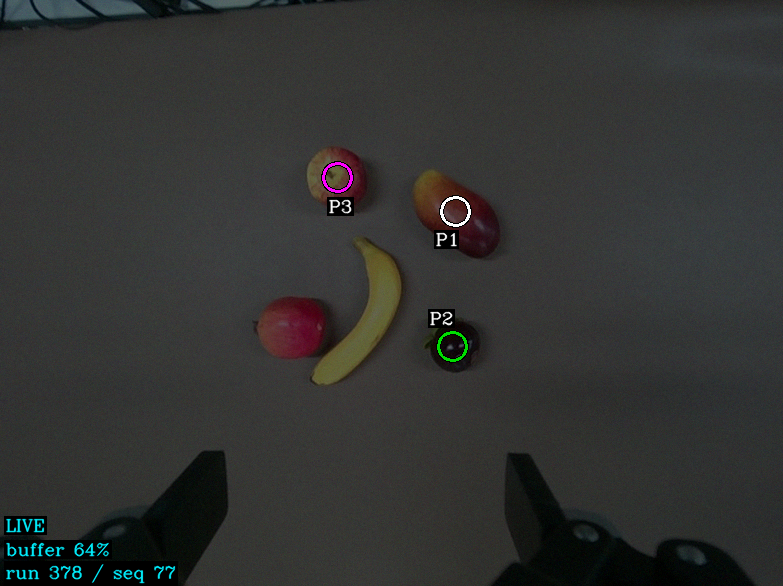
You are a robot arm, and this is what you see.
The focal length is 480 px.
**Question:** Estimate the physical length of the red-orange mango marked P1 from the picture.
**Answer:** Roughly 116 mm at its longest.

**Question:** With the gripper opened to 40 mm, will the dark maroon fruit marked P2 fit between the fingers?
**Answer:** nope

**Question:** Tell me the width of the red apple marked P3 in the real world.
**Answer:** Somewhere near 68 mm.

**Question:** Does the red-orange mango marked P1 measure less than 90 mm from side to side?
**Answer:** yep

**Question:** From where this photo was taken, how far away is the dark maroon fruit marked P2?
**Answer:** Looks like 537 mm.

